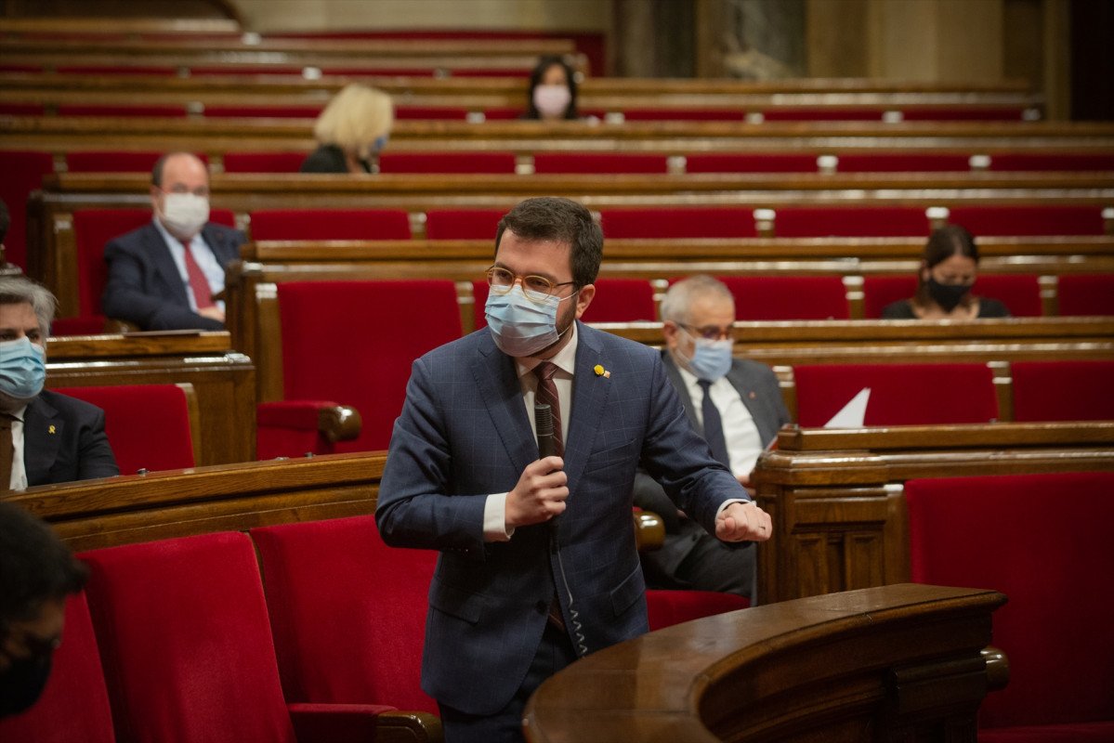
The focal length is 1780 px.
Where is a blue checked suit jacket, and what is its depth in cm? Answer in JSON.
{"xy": [489, 457], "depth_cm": 267.9}
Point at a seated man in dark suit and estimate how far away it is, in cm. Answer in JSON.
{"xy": [727, 439], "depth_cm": 419.0}
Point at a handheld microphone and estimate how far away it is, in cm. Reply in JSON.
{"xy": [546, 449], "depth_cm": 257.5}
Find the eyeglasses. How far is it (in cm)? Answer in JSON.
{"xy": [528, 284], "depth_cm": 268.0}
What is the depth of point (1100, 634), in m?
3.417
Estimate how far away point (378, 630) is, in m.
3.120
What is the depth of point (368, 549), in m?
3.150
